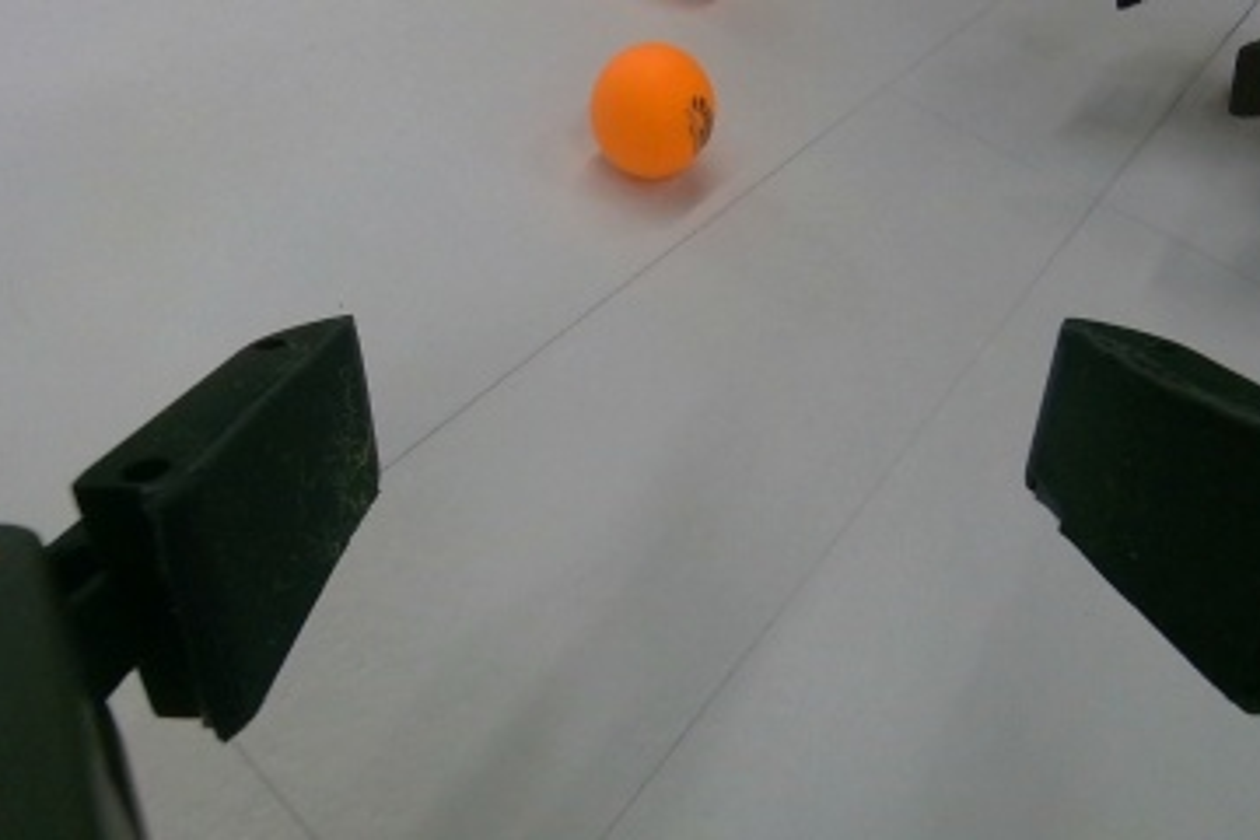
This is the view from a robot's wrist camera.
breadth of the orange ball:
3.8 cm
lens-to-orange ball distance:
22.5 cm
